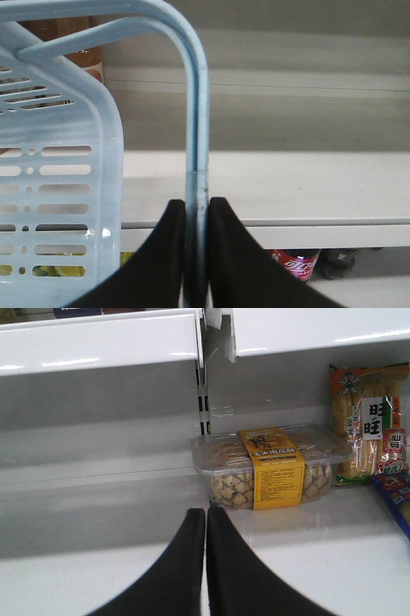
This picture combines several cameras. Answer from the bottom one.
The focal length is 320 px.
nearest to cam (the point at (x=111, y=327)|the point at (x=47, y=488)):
point at (x=111, y=327)
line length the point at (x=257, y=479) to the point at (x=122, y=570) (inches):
8.6
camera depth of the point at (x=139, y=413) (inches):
22.7
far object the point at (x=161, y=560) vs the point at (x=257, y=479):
point at (x=257, y=479)
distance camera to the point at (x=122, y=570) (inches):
16.0
